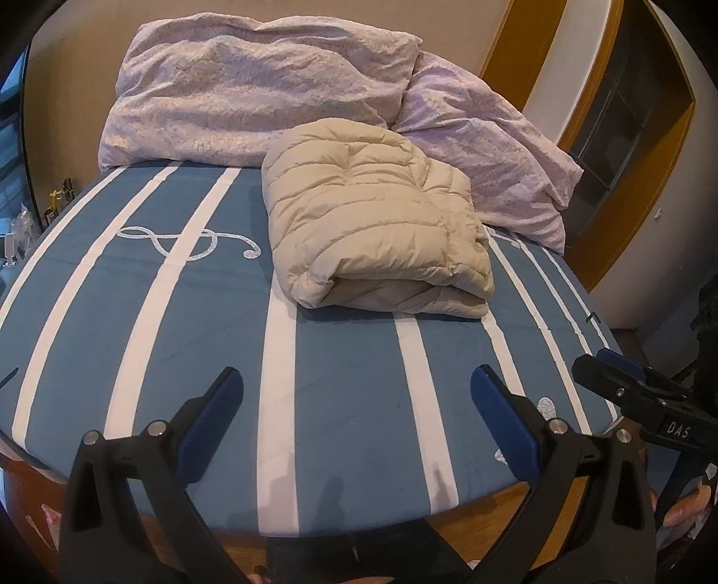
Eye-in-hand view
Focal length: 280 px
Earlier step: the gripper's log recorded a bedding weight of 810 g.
**Tell me how far into the scene point (400, 337) sits, measured from the camera. Give it in centimeters. A rough figure will do. Number only.**
29

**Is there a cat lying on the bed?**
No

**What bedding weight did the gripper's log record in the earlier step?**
810 g

**depth of point (530, 155)
Give it in centimeters. A rough figure will do. Number only.**
49

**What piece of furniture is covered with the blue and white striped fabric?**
A bed

**Seen from the camera, which is farther off, the beige quilted puffer jacket at (377, 216) or point (227, 419)?**
beige quilted puffer jacket at (377, 216)

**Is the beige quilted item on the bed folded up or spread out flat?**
Folded up

